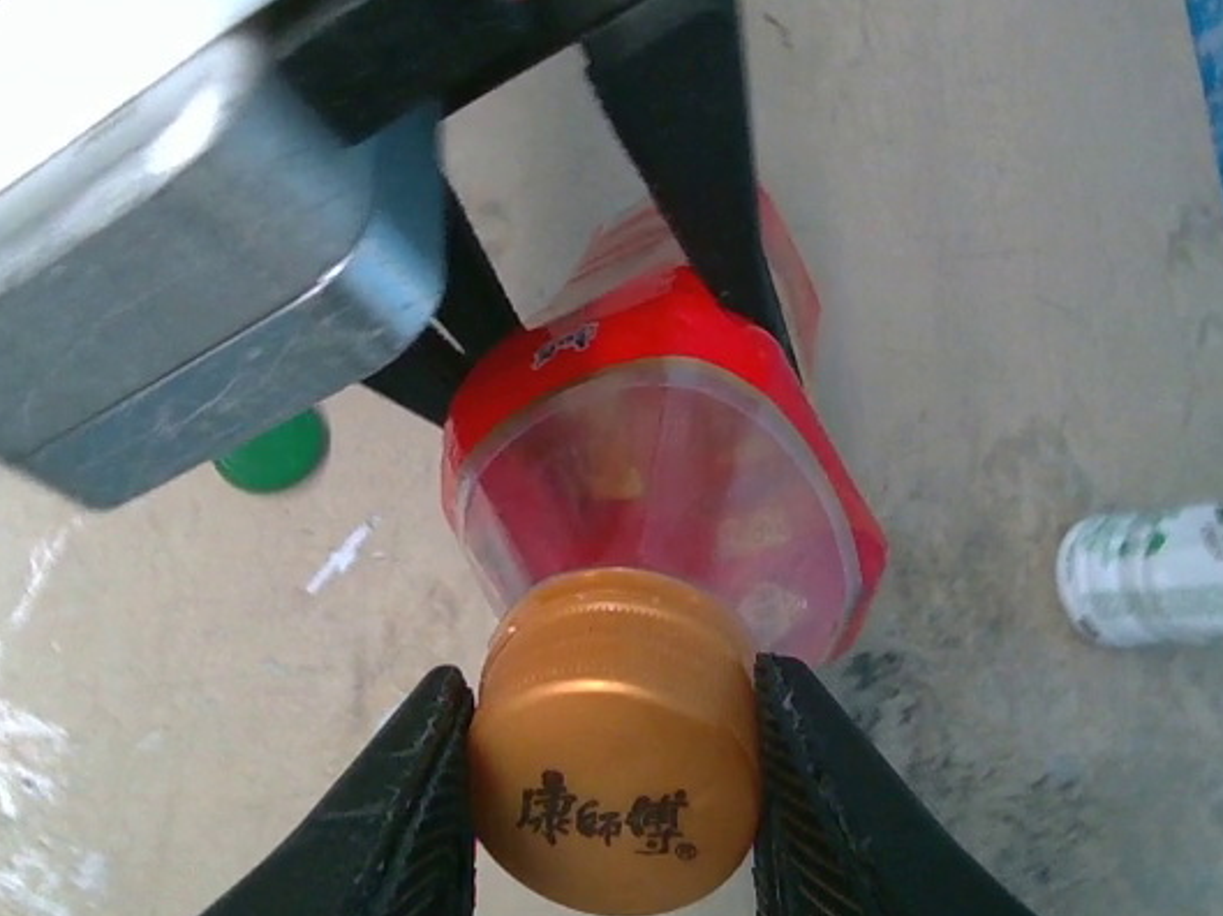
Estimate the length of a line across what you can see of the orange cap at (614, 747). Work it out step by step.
Real size: about 3.2 cm
Endpoints: (614, 570), (614, 914)
Apparent size = 914 - 570 = 344 px
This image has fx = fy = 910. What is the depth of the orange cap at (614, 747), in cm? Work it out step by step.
Depth = focal length * real size / apparent size = 910 * 3.2 / 344 = 8.5 cm
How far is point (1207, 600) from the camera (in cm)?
38.9
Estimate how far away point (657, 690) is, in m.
0.079
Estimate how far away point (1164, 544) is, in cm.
41.0
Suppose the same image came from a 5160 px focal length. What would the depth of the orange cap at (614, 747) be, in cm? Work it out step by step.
Depth = focal length * real size / apparent size = 5160 * 3.2 / 344 = 48.0 cm
